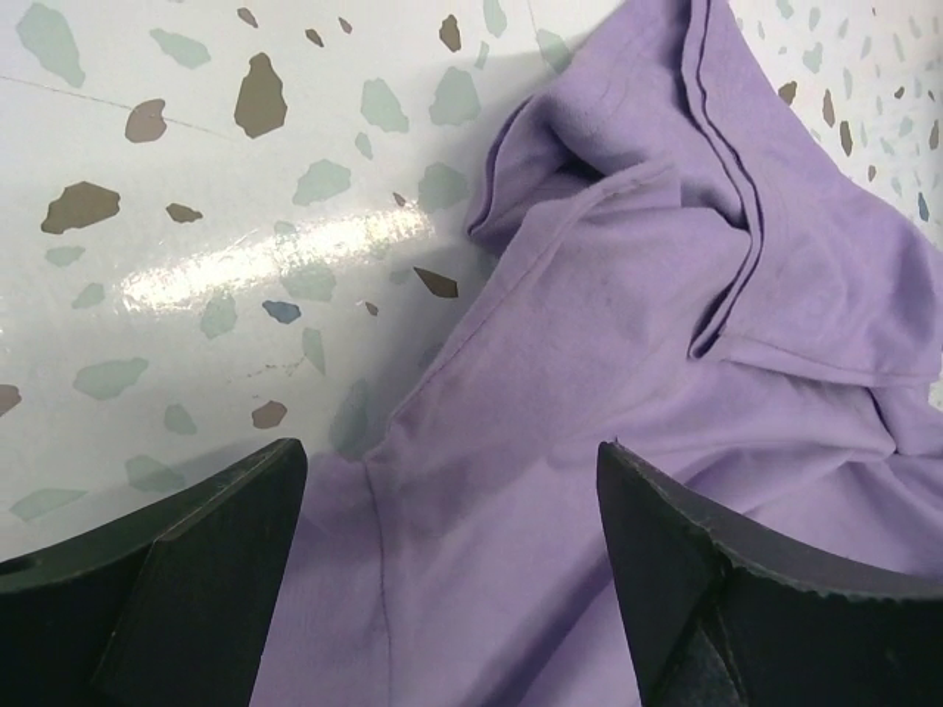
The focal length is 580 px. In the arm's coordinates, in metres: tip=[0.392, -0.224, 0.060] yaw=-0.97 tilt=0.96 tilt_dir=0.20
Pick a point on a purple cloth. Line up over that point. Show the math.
Purple cloth: at (702, 301)
Spot straight below the gripper: (403, 439)
Offset right in the image ~ 0.111 m
Offset up in the image ~ 0.047 m
Image right, in the arm's axes = (cos(yaw), sin(yaw)) = (cos(-0.97), sin(-0.97)) = (0.565, -0.825)
Image up, in the arm's axes = (-sin(yaw), cos(yaw)) = (0.825, 0.565)
Move = offset right * image right + offset up * image up = 0.111 * (0.565, -0.825) + 0.047 * (0.825, 0.565) = (0.101, -0.065) m
New position = tip + move = (0.392, -0.224) + (0.101, -0.065) = (0.493, -0.289) m
Length of the move = sqrt(0.101**2 + (-0.065)**2) = 0.120 m
Lined up before moving (within 0.02 m)? 0.120 >= 0.02, so no
